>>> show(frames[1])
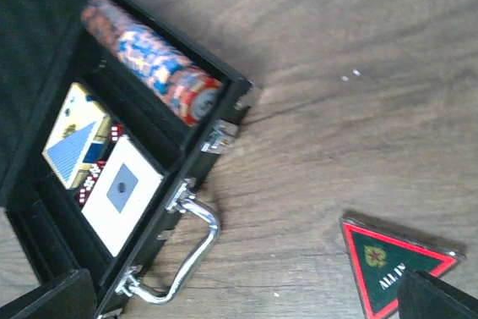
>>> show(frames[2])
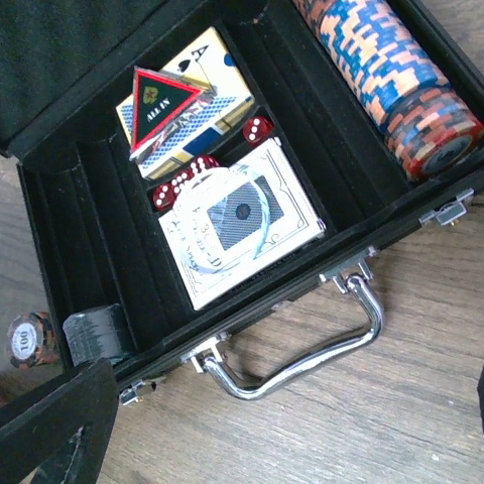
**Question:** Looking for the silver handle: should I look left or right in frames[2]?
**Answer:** right

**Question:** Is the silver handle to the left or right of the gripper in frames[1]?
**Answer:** left

